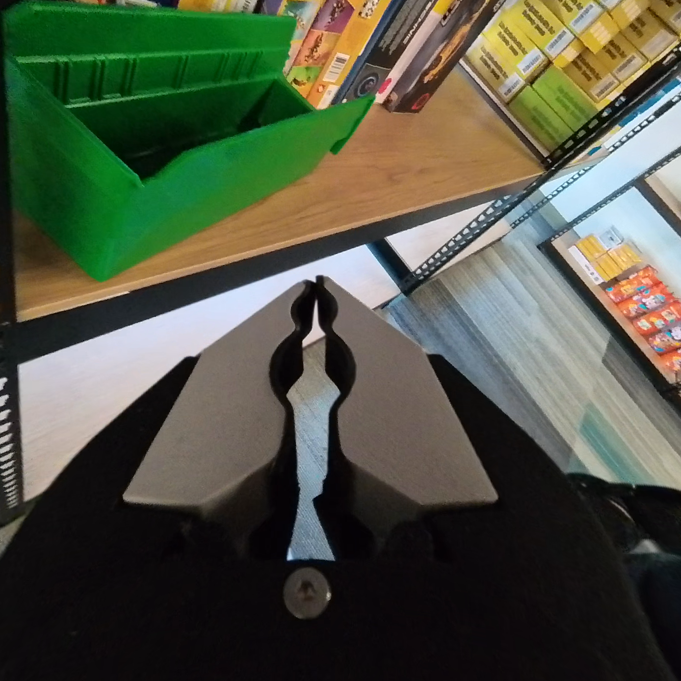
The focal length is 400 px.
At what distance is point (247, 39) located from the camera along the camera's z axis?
301 millimetres

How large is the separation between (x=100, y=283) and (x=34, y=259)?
36 mm

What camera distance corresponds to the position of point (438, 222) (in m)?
1.801

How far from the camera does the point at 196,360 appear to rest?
0.307 feet

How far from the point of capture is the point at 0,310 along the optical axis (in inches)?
7.24

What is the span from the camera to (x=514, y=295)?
2175 mm

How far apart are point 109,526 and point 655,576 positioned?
0.424 metres

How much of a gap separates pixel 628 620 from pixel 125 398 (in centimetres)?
82.6

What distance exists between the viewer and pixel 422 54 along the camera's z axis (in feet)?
1.861

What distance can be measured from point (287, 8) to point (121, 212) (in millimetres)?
286

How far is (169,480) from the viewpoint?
0.068m

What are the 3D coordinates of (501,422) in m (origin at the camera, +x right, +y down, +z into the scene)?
(0.032, 0.016, 0.082)

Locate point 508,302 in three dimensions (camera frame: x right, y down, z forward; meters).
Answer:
(0.862, -0.207, 2.090)

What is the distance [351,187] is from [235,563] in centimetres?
44.7

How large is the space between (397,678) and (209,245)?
11.36 inches

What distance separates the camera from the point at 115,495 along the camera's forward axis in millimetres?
66

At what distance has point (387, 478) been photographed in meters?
0.070

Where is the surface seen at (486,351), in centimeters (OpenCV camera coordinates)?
(62.4, 3.7, 174.1)
